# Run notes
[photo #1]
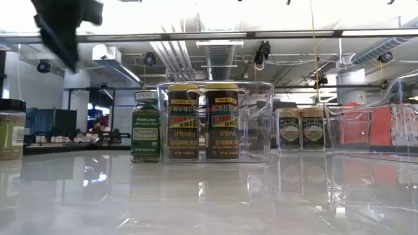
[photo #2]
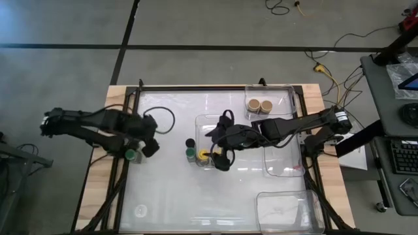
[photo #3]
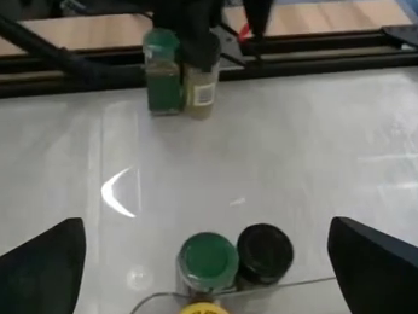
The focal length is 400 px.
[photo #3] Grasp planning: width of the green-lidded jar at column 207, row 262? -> 1.8 in
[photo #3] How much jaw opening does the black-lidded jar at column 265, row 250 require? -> 1.6 in
